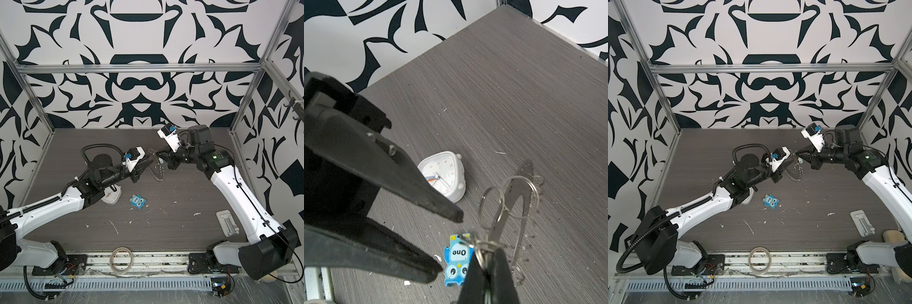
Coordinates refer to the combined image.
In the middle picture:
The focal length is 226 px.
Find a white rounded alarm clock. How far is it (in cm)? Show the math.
Pixel: (447, 175)
Endpoints: (434, 154), (463, 195)
Apparent size = √((463 − 434)² + (195 − 154)²) = 50 px
Real size ≈ 10.0 cm
Depth = focal length × real size / apparent size = 226 × 10.0 / 50 = 45.2 cm
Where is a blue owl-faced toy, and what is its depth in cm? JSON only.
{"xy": [455, 263], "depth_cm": 36.1}
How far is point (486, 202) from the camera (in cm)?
42.4
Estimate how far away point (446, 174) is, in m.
0.434
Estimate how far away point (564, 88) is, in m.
0.536
